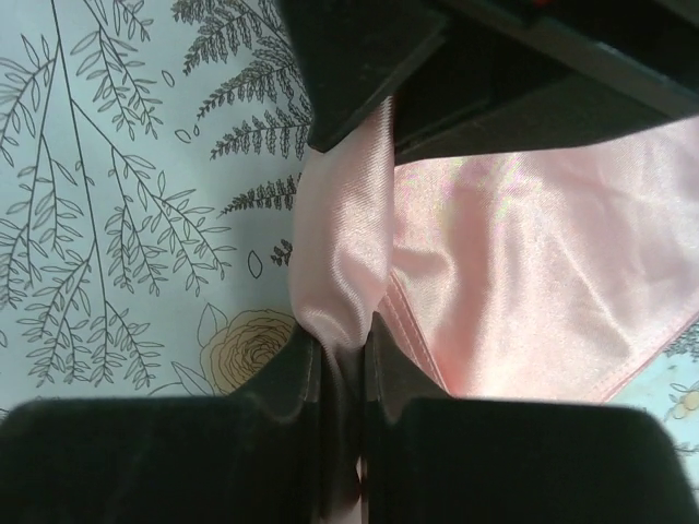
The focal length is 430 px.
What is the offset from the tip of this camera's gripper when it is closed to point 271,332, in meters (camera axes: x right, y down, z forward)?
(-0.026, 0.004, 0.003)

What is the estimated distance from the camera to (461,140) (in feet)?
0.284

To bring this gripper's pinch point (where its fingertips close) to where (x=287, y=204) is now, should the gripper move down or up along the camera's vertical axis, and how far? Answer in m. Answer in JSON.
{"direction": "up", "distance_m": 0.040}

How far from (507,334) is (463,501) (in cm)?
14.6

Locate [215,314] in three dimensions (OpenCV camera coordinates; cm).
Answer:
(-4.6, 1.7, 14.8)

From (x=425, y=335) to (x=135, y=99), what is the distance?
0.124m

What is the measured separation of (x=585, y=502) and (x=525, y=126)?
61 mm

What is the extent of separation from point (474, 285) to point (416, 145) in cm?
7.7

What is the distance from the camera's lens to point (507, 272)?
0.159 meters

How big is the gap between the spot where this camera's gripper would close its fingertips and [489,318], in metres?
0.055

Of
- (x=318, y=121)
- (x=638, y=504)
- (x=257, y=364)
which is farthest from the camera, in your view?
(x=257, y=364)

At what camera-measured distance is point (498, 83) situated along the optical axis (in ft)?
0.220

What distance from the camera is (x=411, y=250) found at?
152 millimetres

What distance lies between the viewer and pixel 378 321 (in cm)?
12.9

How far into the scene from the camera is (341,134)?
3.98 inches

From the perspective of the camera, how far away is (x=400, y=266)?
15.3cm

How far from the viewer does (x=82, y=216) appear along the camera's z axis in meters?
0.133

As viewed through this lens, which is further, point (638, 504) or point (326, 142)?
point (326, 142)

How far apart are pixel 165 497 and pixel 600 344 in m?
0.188

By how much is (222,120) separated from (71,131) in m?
0.044

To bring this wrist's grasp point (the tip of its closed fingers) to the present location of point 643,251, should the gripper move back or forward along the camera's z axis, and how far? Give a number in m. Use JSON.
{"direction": "forward", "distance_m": 0.021}

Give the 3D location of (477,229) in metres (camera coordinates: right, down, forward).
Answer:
(0.046, -0.013, 0.154)

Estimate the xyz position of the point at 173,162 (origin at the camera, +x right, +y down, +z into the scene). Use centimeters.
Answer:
(-5.5, -3.3, 13.4)

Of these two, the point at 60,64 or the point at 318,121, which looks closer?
the point at 318,121

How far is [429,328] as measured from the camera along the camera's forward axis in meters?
0.160

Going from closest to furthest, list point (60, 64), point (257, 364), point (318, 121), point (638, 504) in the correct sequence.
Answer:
point (638, 504) → point (318, 121) → point (60, 64) → point (257, 364)
